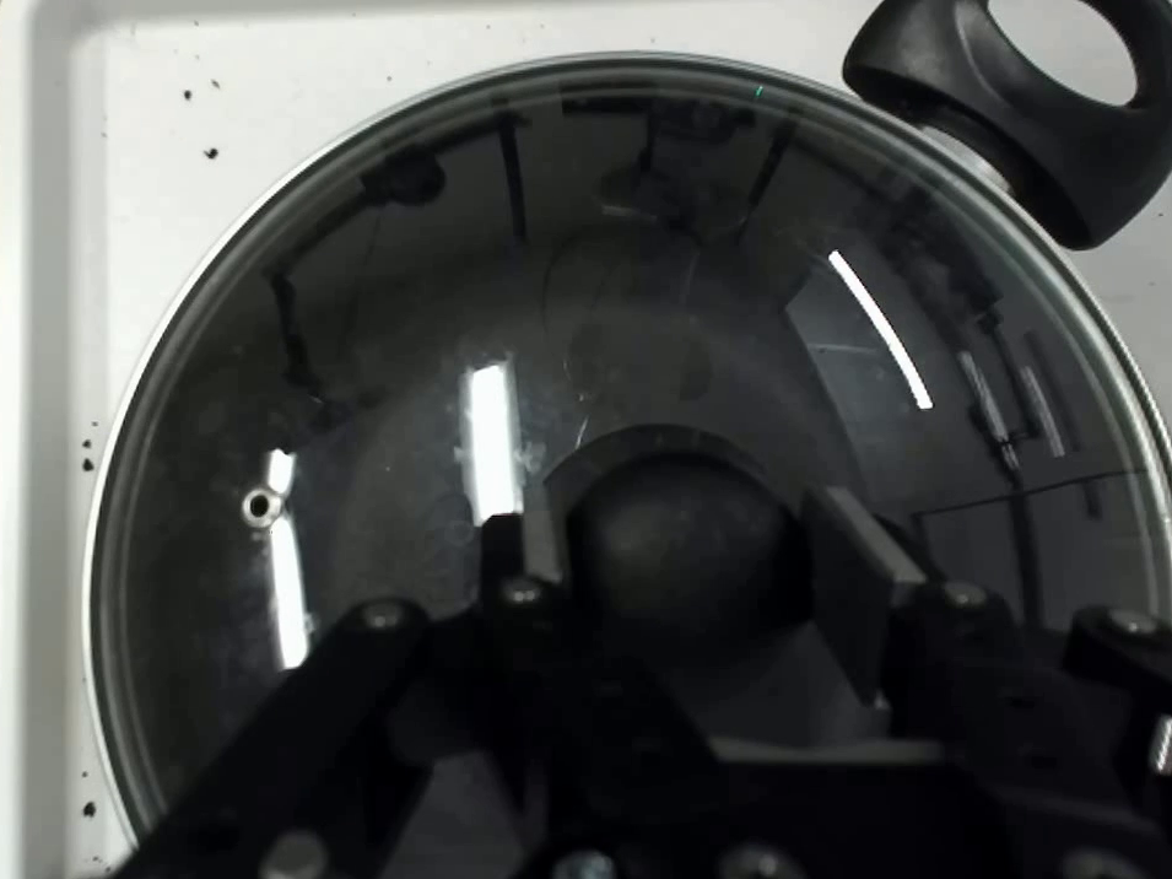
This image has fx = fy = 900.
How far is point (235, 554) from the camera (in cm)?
21.0
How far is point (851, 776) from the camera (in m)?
0.095
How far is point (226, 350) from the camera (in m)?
0.210
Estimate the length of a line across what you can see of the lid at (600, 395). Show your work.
Actual span ≈ 22.3 cm
Opposite edges: (100, 492), (1091, 300)
Span in the image = √((1091 - 100)² + (492 - 300)²) = 1009 px
